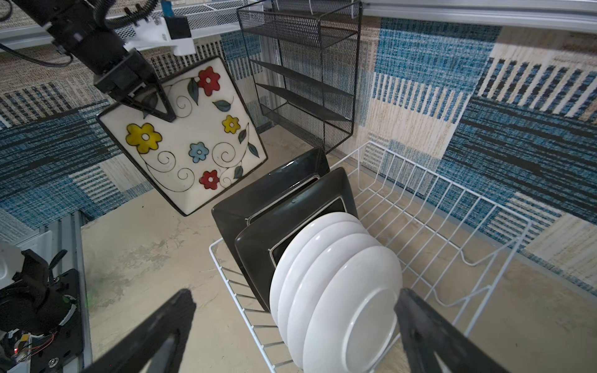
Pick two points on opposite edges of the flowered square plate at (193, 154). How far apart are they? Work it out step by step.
Real size ≈ 21.6 cm
Edge pixels: (137, 166), (247, 109)
Apparent size = √((247 - 137)² + (166 - 109)²) = 124 px
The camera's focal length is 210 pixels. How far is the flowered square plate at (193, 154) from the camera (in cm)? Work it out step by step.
Distance = focal length × real size / apparent size = 210 × 21.6 / 124 = 36.6 cm
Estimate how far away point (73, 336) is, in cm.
38.6
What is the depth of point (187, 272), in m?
0.46
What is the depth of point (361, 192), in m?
0.55
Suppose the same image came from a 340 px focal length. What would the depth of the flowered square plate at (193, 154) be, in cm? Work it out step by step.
Distance = focal length × real size / apparent size = 340 × 21.6 / 124 = 59.2 cm
